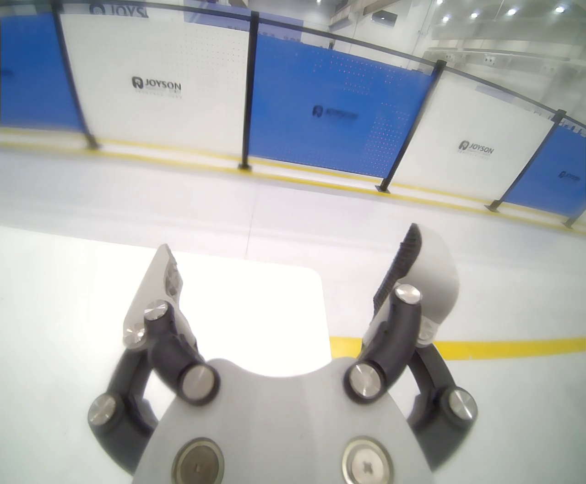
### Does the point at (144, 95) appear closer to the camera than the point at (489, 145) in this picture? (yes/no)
Yes.

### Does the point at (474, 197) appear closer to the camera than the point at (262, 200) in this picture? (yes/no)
No.

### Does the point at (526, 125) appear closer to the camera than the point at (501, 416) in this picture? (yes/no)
No.

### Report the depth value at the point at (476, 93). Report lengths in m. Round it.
1.8

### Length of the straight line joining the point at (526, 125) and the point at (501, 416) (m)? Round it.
2.4

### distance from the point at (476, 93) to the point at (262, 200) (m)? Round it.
2.0

